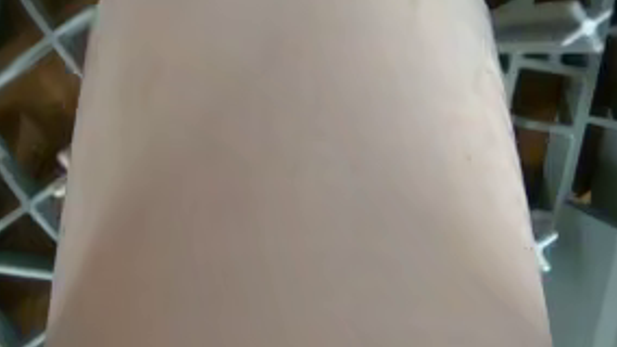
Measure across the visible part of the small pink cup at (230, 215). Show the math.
Real size ≈ 5.4 cm
Opposite edges: (64, 215), (526, 215)
Apparent size = 526 − 64 = 462 px
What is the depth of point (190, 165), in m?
0.073
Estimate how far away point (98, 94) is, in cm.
8.8
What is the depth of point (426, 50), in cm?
8.5
